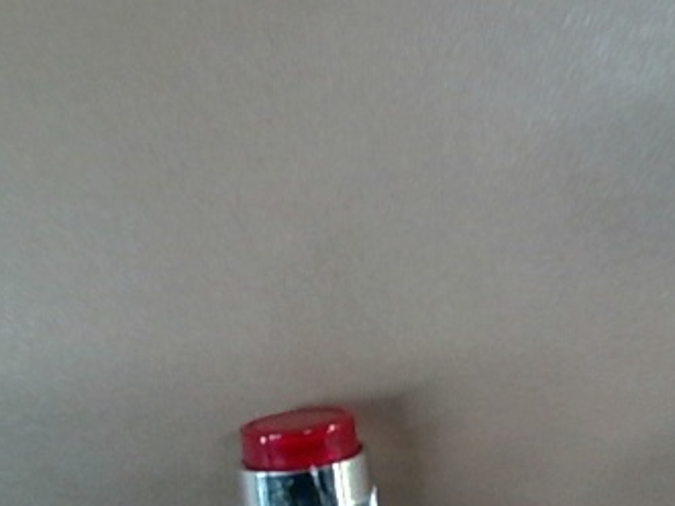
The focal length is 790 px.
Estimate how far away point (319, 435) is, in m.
0.153
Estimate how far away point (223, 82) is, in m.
0.162
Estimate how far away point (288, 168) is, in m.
0.164
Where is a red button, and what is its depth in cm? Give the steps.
Location: (304, 437)
Edges: (243, 448), (356, 429)
Span in pixels = √((356 - 243)² + (448 - 429)²) = 115 px
Real span ≈ 2.3 cm
Depth = focal length × real span / span in pixels = 790 × 2.3 / 115 = 15.8 cm
